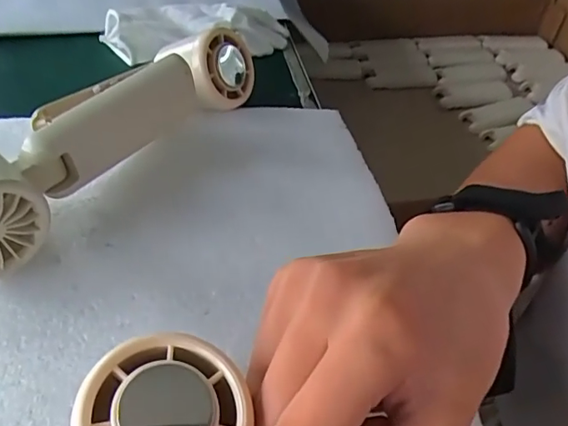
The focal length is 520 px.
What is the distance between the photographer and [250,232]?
293mm

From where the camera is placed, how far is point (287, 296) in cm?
18.7

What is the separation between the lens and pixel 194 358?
174 mm

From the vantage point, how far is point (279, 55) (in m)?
0.484

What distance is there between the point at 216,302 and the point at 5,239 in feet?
0.343

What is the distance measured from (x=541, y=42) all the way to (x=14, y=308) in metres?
0.892

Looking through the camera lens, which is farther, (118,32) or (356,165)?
(118,32)

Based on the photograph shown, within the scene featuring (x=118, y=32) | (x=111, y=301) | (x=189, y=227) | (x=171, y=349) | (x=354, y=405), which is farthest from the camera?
(x=118, y=32)

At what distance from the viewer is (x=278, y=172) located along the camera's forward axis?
333 millimetres

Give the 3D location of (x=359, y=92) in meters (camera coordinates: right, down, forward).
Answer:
(0.107, -0.175, 0.762)

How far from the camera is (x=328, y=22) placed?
800 mm

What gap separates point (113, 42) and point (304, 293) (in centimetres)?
35.5

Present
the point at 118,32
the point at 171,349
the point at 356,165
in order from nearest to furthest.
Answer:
the point at 171,349, the point at 356,165, the point at 118,32

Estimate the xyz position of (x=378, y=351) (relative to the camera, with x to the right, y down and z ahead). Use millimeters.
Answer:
(27, 40, 154)

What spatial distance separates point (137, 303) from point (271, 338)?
0.088 m

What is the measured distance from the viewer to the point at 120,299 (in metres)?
0.245

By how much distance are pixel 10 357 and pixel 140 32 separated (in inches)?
12.17

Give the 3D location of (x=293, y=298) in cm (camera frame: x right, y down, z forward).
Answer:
(0.3, 3.0, 18.4)

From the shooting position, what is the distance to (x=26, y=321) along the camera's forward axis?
0.233 meters

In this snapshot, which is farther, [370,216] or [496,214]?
[370,216]

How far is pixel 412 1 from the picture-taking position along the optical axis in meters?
0.817

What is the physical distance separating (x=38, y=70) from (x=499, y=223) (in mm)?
390

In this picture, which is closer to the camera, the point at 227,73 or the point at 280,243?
the point at 280,243
